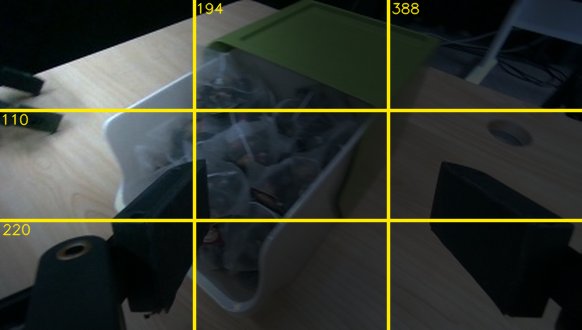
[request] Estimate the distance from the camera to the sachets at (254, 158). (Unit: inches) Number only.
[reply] 7.8
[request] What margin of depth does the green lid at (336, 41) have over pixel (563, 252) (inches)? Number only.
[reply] 7.2
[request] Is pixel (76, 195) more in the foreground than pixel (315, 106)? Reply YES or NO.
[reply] NO
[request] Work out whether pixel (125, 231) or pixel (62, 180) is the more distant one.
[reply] pixel (62, 180)
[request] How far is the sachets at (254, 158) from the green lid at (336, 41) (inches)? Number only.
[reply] 4.9
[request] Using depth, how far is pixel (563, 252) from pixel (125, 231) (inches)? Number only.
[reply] 3.6
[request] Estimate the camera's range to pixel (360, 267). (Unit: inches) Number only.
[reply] 9.7
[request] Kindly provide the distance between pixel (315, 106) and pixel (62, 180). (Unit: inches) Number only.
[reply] 10.5
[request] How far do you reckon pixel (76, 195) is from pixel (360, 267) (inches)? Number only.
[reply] 10.7
